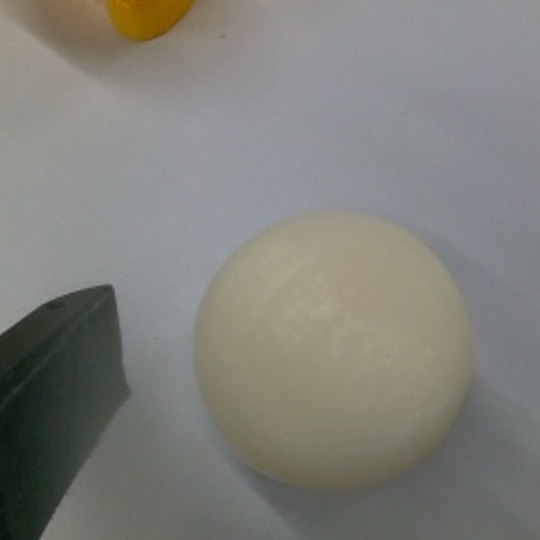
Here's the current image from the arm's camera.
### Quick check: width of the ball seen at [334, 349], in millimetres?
about 62 millimetres

